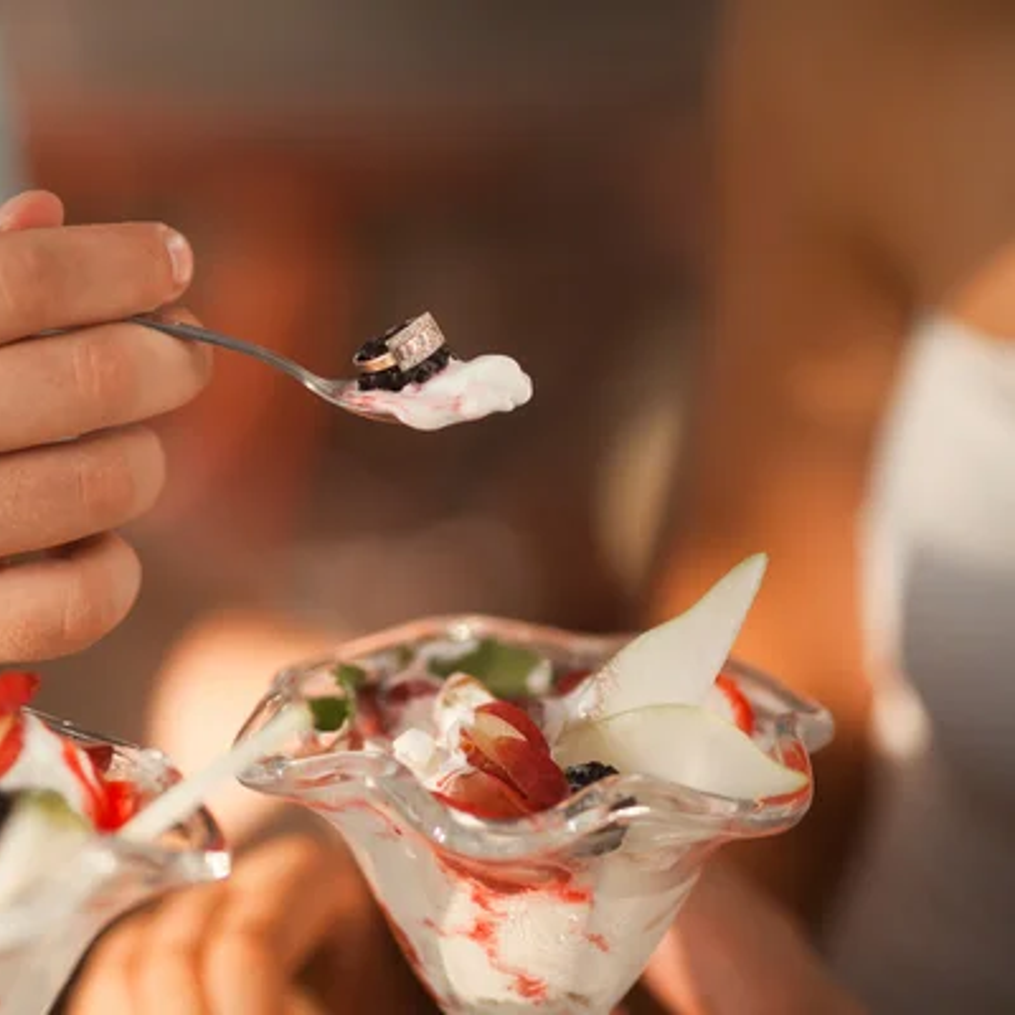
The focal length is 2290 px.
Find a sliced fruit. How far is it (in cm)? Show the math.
Pixel: (681, 752)
Edges: (567, 729), (808, 780)
Apparent span = √((808 − 567)² + (780 − 729)²) = 246 px
True span ≈ 5.8 cm
Depth = focal length × true span / apparent span = 2290 × 5.8 / 246 = 54.0 cm
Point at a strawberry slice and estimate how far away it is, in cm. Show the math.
Pixel: (513, 754)
Edges: (475, 714), (559, 800)
Apparent span = √((559 − 475)² + (800 − 714)²) = 120 px
True span ≈ 2.8 cm
Depth = focal length × true span / apparent span = 2290 × 2.8 / 120 = 53.4 cm
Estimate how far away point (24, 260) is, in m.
0.550
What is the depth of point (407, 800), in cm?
53.1
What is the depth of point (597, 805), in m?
0.519
